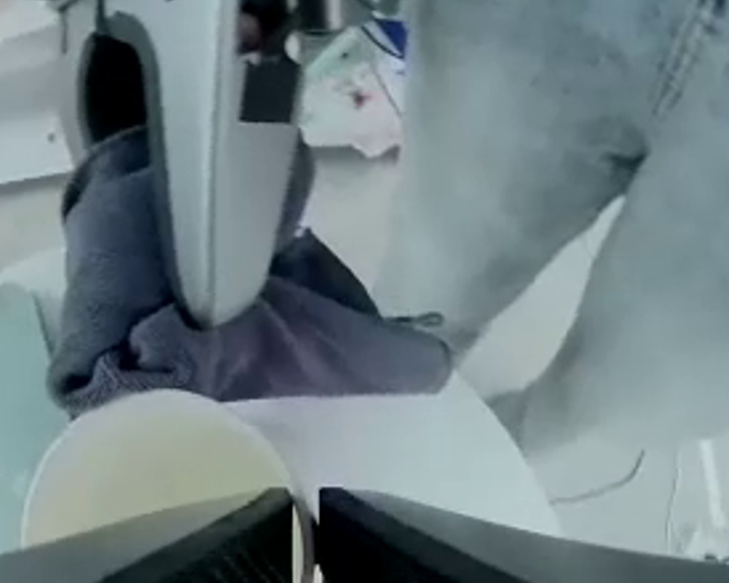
the point at column 278, row 182-the cloth seen at column 246, row 328 closer to camera: The point at column 278, row 182.
Euclidean distance the cloth seen at column 246, row 328 to the point at column 200, row 248: 4.1 centimeters.
nearer of the point at column 395, row 137 and the point at column 432, row 419: The point at column 432, row 419.
closer one (the point at column 1, row 6, the point at column 137, row 384): The point at column 137, row 384.
the point at column 97, row 312 depth (from camera): 9.3 centimeters.
the point at column 200, row 248 distance to camera: 9.3 centimeters.
range the point at column 1, row 6 to the point at column 278, row 182: 103.7 centimeters.
dist the point at column 137, row 384 to the point at column 432, row 419: 13.0 centimeters.
